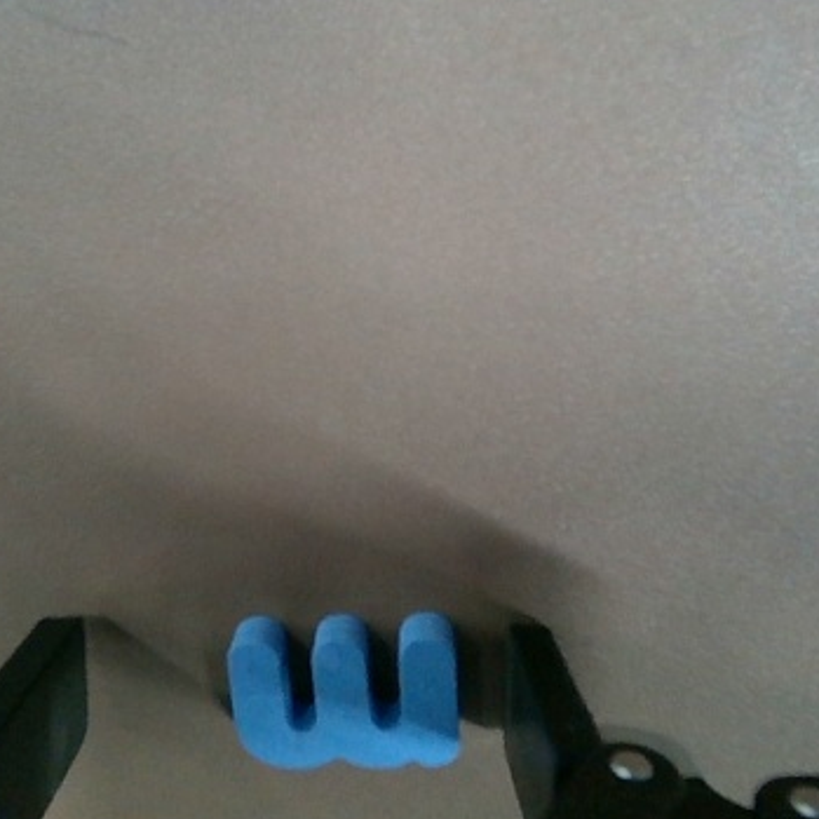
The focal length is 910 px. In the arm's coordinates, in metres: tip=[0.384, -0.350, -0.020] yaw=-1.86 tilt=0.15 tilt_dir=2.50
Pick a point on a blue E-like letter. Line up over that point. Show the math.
Blue E-like letter: at (346, 695)
Going straight down, the gripper lands at: (295, 684)
Gap right in the picture ≈ 0.010 m
Gap up in the picture ≈ 0.010 m
Picture right, in the arm's axes = (cos(yaw), sin(yaw)) = (cos(-1.86), sin(-1.86)) = (-0.285, -0.958)
Picture up, in the arm's axes = (-sin(yaw), cos(yaw)) = (0.958, -0.285)
Move = gap right · picture right + gap up · picture up = 0.010 · (-0.285, -0.958) + 0.010 · (0.958, -0.285) = (0.007, -0.012) m
Target = tip + move = (0.384, -0.350) + (0.007, -0.012) = (0.391, -0.362) m
Length of the move = √(0.007² + (-0.012)²) = 0.014 m
Lined up before the move (within 0.02 m)? 0.014 < 0.02, so yes
